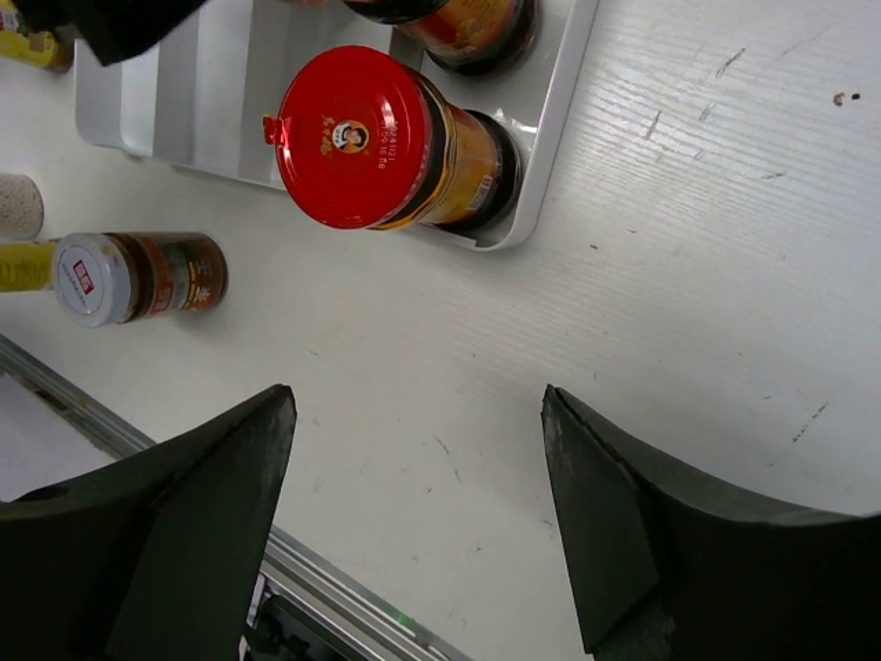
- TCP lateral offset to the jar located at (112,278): Left by 7.8 inches
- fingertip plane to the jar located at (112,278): 6.1 inches
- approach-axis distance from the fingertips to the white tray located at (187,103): 11.8 inches
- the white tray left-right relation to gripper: Left
